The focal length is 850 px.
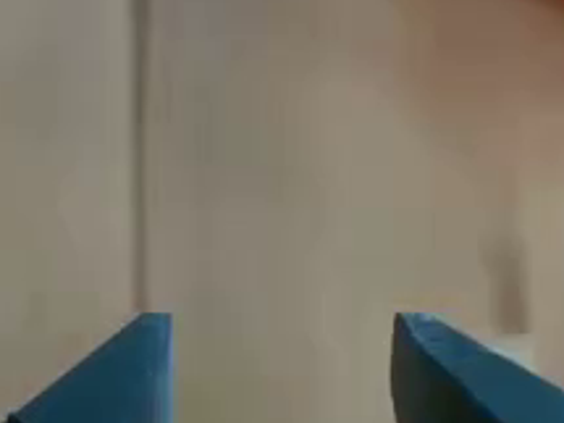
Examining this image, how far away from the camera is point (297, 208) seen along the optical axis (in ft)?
0.585

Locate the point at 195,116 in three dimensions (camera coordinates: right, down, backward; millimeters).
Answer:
(-18, -19, -175)

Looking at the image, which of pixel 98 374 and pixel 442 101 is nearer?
pixel 98 374

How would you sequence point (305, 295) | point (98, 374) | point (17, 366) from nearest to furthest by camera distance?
point (98, 374) < point (17, 366) < point (305, 295)

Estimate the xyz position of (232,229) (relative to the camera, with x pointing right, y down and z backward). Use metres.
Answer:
(-0.010, 0.004, -0.173)

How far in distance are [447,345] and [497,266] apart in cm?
9.9

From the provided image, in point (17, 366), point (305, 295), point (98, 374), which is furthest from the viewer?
point (305, 295)

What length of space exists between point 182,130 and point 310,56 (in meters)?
0.034

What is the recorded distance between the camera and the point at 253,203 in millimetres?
175

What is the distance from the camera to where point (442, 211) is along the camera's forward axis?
7.45 inches

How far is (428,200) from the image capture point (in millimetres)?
189

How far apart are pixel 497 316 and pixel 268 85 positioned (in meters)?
0.070

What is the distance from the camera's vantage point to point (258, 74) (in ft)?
0.598

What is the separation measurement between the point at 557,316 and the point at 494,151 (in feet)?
0.128

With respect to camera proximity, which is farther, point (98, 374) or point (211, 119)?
point (211, 119)

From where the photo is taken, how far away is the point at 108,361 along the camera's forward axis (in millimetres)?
87

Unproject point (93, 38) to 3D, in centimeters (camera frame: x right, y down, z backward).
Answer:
(-3.9, -3.5, -17.2)

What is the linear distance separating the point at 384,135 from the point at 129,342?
0.354 feet

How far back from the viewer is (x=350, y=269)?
0.588 ft

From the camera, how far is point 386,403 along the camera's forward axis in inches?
6.90

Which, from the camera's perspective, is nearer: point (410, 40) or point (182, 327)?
point (182, 327)

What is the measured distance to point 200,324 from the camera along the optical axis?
0.166 m

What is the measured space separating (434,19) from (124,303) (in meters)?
0.097
